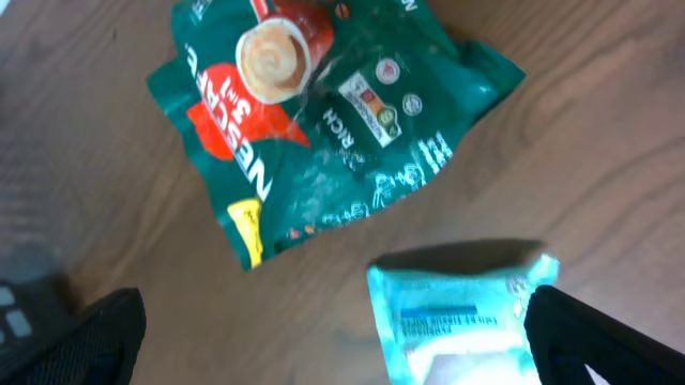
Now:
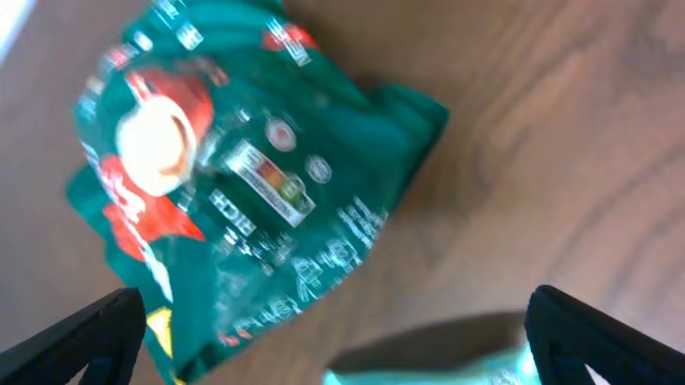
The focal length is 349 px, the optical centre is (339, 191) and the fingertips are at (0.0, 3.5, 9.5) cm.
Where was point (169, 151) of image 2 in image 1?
[285, 67]
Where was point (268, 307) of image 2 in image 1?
[349, 207]
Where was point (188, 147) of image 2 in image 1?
[305, 67]
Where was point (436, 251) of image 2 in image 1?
[475, 187]
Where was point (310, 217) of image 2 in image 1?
[396, 141]
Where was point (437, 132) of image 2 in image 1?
[510, 90]
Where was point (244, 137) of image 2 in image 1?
[355, 66]
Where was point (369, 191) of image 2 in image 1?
[448, 129]
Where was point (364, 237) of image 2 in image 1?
[434, 164]
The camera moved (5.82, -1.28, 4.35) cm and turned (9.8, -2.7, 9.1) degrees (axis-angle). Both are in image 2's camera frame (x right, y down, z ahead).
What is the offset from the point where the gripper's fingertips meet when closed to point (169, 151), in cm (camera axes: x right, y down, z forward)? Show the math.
In image 1: (285, 67)
Lens distortion: small
Corrected for the turn = (285, 67) rotated by (-9.8, 2.7, -9.1) degrees = (290, 140)
Parallax in x = 290 − 169 = 121 px
Pixels from centre = 290 − 339 = -49 px
Depth = (focal length × move right − pixels from centre × move ahead) ÷ parallax = (349 × 5.82 − (-49) × 4.35) ÷ 121 = (2031.18 − (-213.15)) ÷ 121 = 2244.33 ÷ 121 = 18.5 cm
Right of the camera = (x − centre x) × depth ÷ focal length = (169 − 339) × 18.5 ÷ 349 = -9.0 cm
Down from the camera = (y − centre y) × depth ÷ focal length = (151 − 191) × 18.5 ÷ 349 = -2.1 cm
Offset = (right, down, depth) − fingertips = (-9.0, -2.1, 18.5) − (0.0, 3.5, 9.5) = (-9.0, -5.6, 9.0) cm
If I closed now, would that point be between the fingertips? no
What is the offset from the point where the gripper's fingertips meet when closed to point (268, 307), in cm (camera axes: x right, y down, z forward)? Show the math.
In image 1: (349, 207)
Lens distortion: small
Corrected for the turn = (349, 207) rotated by (-9.8, 2.7, -9.1) degrees = (373, 265)
Parallax in x = 373 − 268 = 105 px
Pixels from centre = 373 − 339 = 34 px
Depth = (focal length × move right − pixels from centre × move ahead) ÷ parallax = (349 × 5.82 − 34 × 4.35) ÷ 105 = (2031.18 − 147.9) ÷ 105 = 1883.28 ÷ 105 = 17.9 cm
Right of the camera = (x − centre x) × depth ÷ focal length = (268 − 339) × 17.9 ÷ 349 = -3.6 cm
Down from the camera = (y − centre y) × depth ÷ focal length = (307 − 191) × 17.9 ÷ 349 = 5.9 cm
Offset = (right, down, depth) − fingertips = (-3.6, 5.9, 17.9) − (0.0, 3.5, 9.5) = (-3.6, 2.4, 8.4) cm
If I closed now, would that point be between the fingertips? no
